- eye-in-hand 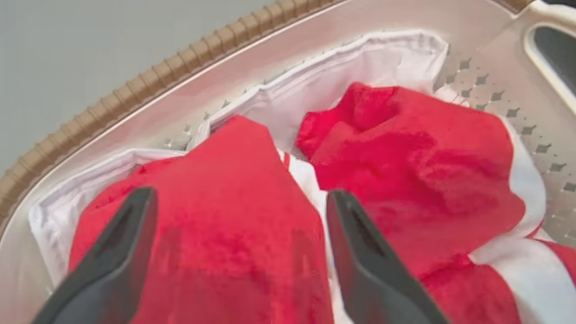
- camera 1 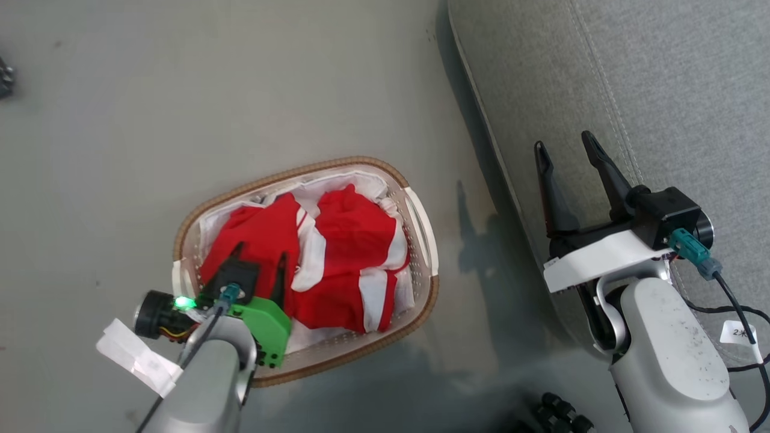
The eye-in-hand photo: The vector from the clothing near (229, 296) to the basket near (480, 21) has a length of 189 millimetres.
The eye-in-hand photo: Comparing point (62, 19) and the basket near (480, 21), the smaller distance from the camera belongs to the basket near (480, 21).
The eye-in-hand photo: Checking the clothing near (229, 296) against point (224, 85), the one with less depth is the clothing near (229, 296).
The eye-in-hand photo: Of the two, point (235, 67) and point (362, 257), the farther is point (235, 67).
